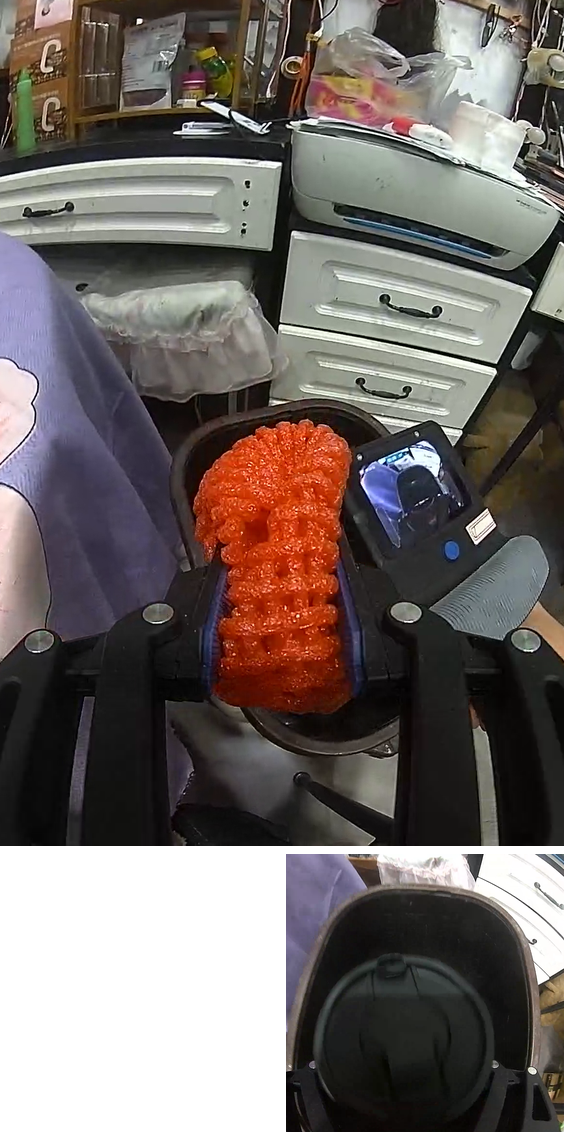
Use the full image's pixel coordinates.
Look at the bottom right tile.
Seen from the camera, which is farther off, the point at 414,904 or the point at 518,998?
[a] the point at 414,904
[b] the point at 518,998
a
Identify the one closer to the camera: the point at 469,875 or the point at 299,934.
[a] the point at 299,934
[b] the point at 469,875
a
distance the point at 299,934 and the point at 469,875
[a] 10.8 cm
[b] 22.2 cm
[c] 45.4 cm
c
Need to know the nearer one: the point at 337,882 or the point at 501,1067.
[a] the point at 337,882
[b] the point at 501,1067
b
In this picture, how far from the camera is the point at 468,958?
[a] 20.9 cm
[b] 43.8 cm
a
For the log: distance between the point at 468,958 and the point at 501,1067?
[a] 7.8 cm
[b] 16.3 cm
b
